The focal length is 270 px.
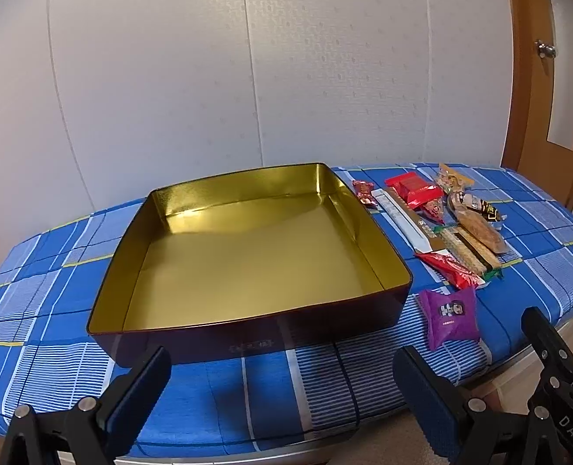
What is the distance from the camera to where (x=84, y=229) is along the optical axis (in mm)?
426

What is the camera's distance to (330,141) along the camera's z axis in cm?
54.8

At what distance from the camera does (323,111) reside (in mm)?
508

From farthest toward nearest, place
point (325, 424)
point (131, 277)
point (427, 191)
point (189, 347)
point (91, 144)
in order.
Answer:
point (91, 144) > point (427, 191) > point (131, 277) > point (189, 347) > point (325, 424)

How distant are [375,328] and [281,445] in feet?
0.413

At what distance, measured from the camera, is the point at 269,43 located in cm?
41.4

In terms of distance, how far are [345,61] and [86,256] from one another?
0.594 m

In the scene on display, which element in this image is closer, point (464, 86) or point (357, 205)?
point (357, 205)

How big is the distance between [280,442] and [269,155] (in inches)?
19.71

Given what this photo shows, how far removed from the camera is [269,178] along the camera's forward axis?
1.374 ft

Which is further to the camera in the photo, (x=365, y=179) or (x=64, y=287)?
(x=365, y=179)

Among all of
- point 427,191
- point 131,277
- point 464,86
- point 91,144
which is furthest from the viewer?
point 464,86

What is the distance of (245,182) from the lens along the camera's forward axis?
416 mm

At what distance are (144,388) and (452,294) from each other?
24.0 centimetres

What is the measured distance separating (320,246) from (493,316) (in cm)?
22.2

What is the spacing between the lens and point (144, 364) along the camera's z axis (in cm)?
8.0

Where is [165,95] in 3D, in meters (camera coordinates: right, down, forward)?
(-0.225, -0.269, 0.427)

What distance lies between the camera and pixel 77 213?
0.491 m

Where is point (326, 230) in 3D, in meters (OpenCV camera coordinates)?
(0.053, -0.003, 0.350)

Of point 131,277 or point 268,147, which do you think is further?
point 268,147

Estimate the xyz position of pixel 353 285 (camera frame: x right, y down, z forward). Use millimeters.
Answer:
(70, 54, 267)

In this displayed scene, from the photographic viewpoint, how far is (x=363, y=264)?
0.959ft

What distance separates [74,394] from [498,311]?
442mm
